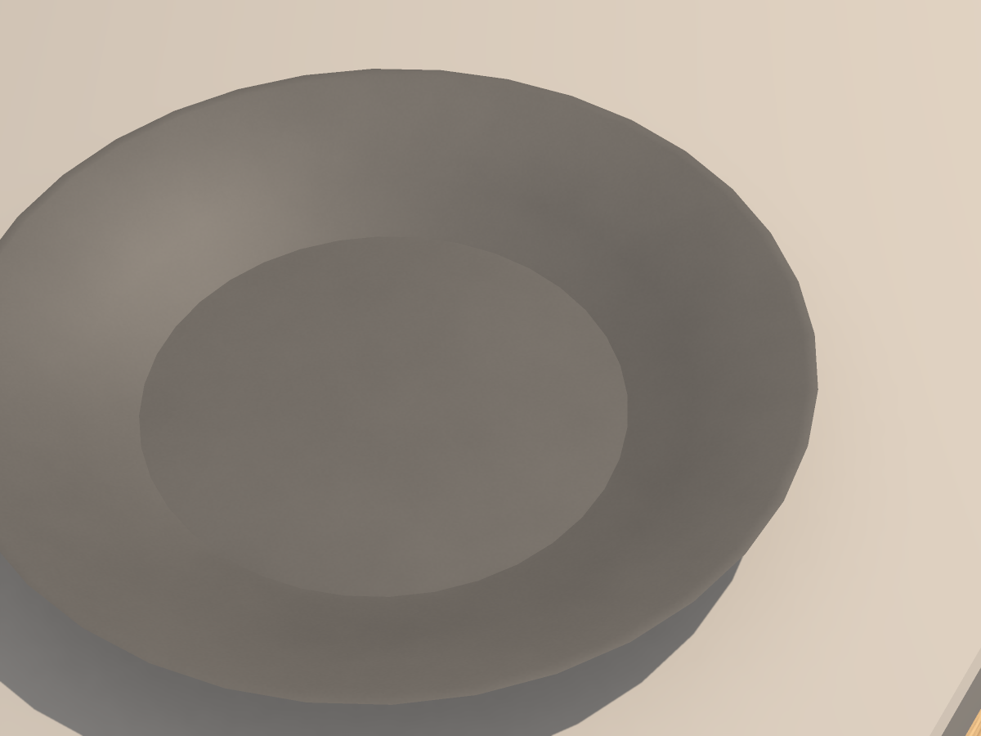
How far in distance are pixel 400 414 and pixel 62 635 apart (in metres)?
0.10

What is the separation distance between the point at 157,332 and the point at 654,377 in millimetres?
131

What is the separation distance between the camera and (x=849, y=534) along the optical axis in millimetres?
672

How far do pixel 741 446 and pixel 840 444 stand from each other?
36mm

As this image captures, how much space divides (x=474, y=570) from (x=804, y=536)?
0.271ft

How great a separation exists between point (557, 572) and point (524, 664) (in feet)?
0.14

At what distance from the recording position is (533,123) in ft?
2.45

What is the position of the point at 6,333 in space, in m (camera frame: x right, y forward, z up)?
(-0.124, 0.694, 0.009)

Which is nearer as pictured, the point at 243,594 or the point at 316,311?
the point at 243,594

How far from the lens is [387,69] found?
75.7cm

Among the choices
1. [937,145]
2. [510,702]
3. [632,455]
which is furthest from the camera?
[937,145]

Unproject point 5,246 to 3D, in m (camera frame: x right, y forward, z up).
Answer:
(-0.127, 0.709, 0.032)

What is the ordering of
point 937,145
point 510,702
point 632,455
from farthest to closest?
point 937,145 → point 632,455 → point 510,702

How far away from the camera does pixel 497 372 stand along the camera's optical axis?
0.70 metres

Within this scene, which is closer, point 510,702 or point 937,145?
point 510,702

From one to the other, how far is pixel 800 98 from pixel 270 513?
8.48 inches

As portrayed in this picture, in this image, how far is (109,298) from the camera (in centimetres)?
71.5

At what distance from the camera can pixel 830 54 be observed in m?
0.80

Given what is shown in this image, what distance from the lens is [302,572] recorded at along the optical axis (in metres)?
0.66

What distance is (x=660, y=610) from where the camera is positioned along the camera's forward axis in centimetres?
62.5

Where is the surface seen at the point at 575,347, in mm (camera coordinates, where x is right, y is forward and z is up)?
(22, 711, 5)

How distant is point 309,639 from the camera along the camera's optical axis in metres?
0.64
